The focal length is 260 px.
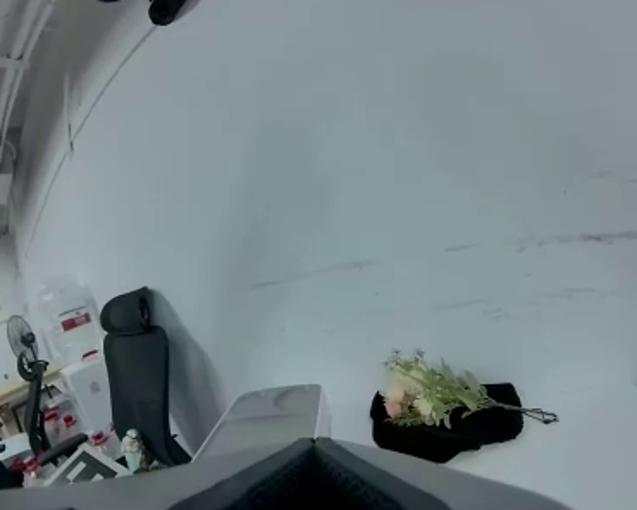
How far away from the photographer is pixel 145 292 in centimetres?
89.0

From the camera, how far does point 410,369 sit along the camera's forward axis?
45.0cm

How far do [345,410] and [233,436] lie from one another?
1.064 ft

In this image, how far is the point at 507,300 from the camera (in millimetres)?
433

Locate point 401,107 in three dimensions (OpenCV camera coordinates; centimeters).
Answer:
(16.7, -30.3, 50.4)

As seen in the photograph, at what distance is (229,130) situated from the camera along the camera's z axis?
0.692m

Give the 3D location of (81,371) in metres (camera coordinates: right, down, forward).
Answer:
(-1.337, 0.582, 1.047)

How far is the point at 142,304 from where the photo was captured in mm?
861

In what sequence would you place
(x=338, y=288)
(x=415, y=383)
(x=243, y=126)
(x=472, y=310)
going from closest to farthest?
(x=415, y=383) → (x=472, y=310) → (x=338, y=288) → (x=243, y=126)

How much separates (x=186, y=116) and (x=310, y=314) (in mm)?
737

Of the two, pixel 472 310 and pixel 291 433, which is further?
pixel 472 310

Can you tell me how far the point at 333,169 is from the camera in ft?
1.883

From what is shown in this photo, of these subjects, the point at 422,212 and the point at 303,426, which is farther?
the point at 422,212

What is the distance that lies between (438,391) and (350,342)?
227 mm

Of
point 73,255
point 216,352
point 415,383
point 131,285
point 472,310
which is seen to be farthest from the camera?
point 73,255

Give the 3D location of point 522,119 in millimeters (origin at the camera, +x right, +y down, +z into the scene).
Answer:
(375, -270, 408)

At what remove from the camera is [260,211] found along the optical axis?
2.169 feet

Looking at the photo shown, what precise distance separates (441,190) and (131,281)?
1.182 meters

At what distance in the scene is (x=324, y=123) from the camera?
0.576 meters

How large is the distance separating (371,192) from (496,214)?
0.247m

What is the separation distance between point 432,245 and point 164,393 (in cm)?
93.7

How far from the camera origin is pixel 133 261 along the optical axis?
966 mm
